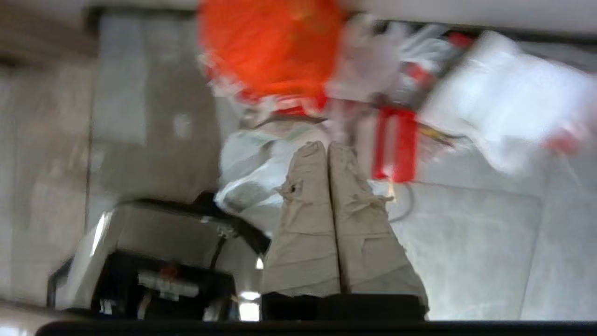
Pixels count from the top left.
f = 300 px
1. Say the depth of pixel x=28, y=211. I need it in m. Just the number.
0.919
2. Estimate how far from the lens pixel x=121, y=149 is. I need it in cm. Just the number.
85.7
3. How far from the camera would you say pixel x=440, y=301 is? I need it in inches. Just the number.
30.2
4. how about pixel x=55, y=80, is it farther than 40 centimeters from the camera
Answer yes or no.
Yes.
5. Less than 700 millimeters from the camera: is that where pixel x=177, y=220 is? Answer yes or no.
Yes.
